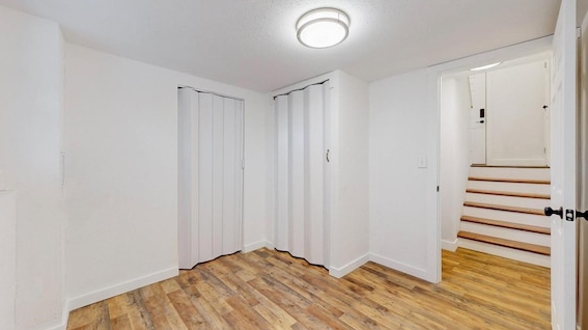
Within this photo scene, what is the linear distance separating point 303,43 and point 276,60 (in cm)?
56

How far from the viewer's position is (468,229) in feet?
11.0

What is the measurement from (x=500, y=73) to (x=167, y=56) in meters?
5.65

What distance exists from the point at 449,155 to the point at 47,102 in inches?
164

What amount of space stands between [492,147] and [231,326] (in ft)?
17.9

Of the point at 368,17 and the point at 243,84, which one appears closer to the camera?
the point at 368,17

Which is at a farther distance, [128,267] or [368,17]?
[128,267]

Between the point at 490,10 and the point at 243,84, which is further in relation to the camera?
the point at 243,84

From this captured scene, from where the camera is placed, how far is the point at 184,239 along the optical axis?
8.68 feet

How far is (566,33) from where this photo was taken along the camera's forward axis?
1.21m

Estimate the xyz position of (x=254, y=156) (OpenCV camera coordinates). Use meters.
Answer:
(-0.55, -0.13, 3.26)

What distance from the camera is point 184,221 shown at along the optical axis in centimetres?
265

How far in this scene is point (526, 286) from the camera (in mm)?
2216

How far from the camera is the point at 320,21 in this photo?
4.93 feet

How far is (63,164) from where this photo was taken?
181 cm

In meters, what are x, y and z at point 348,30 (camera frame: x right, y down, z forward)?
(0.40, -0.98, 1.70)

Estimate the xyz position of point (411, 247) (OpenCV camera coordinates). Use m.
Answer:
(1.27, 0.89, 2.56)

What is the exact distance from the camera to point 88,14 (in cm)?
152

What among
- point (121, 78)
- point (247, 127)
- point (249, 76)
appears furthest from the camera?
point (247, 127)

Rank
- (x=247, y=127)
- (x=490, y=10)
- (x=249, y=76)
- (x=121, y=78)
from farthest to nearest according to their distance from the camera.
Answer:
1. (x=247, y=127)
2. (x=249, y=76)
3. (x=121, y=78)
4. (x=490, y=10)

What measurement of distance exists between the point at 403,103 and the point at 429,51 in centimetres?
64

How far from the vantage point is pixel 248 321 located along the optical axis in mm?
1811

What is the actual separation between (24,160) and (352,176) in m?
2.69
